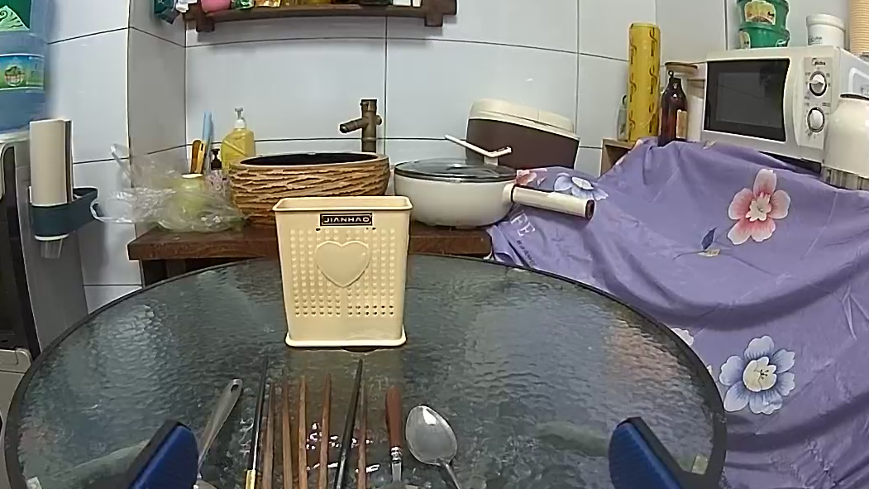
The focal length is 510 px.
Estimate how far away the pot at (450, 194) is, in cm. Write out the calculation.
True size ≈ 43.8 cm
Edge pixels: (394, 188), (594, 204)
Size in the image = √((594 − 394)² + (204 − 188)²) = 201 px
Depth = focal length × true size / size in the image = 510 × 43.8 / 201 = 111.1 cm
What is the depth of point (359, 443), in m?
0.391
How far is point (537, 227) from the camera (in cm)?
108.1
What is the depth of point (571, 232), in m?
1.038
